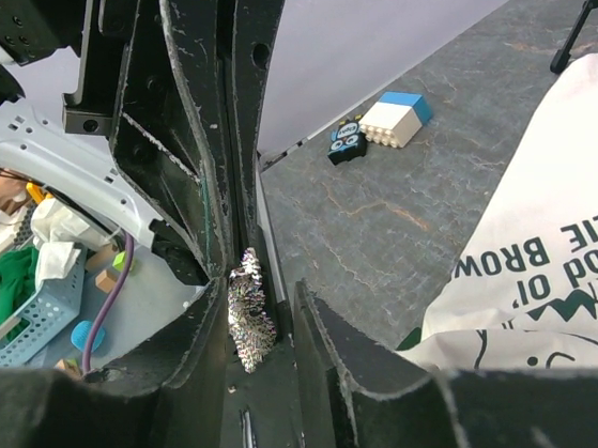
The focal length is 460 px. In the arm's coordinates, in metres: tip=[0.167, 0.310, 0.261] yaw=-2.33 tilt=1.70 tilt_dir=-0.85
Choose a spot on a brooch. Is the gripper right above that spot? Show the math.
Brooch: pixel (248, 315)
Spot straight below the gripper: (261, 285)
Error right in the image ≈ -0.006 m
Error up in the image ≈ -0.008 m
Image right, in the arm's axes = (cos(yaw), sin(yaw)) = (cos(-2.33), sin(-2.33)) = (-0.688, -0.725)
Image up, in the arm's axes = (-sin(yaw), cos(yaw)) = (0.725, -0.688)
Move = error right · image right + error up · image up = -0.006 · (-0.688, -0.725) + (-0.008) · (0.725, -0.688) = (-0.002, 0.010) m
New position = tip + move = (0.167, 0.310) + (-0.002, 0.010) = (0.165, 0.320) m
Length of the move = √((-0.002)² + 0.010²) = 0.010 m
Lined up (within 0.02 m)? 0.010 < 0.02, so yes
